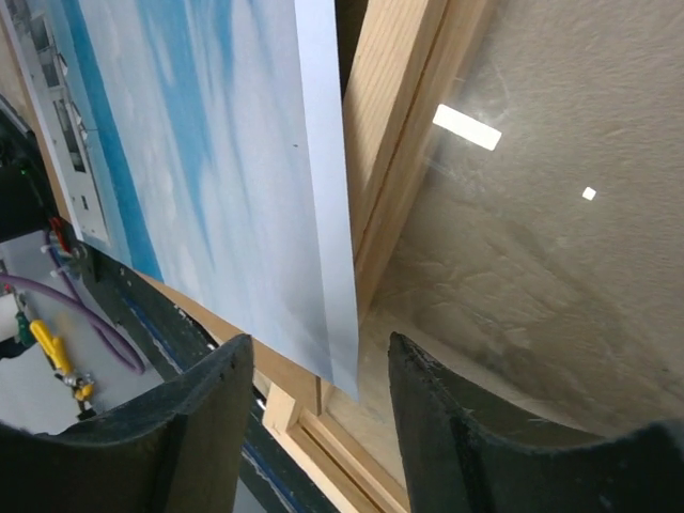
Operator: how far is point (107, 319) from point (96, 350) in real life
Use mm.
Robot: The distance is about 116mm.
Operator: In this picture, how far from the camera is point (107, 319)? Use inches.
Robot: The camera is 17.5in from point (107, 319).
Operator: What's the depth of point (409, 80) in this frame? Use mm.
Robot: 106mm from the camera.
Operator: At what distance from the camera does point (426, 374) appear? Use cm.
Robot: Roughly 10.3cm from the viewpoint.
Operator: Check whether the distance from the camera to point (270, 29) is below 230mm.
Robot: yes
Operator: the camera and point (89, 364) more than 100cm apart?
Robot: no
